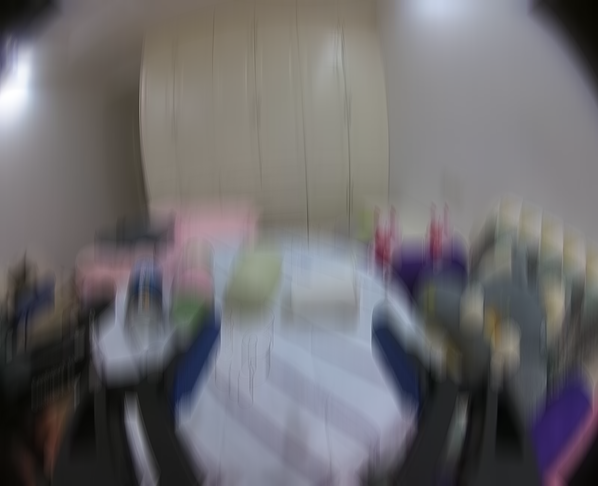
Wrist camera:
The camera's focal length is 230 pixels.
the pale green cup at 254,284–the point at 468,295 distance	66 cm
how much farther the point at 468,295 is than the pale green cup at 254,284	26 cm
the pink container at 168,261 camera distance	39 cm
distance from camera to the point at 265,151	185 cm
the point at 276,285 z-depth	35 cm
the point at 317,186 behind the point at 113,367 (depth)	179 cm
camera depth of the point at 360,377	22 cm
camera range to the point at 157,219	138 cm
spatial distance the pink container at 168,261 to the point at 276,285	21 cm
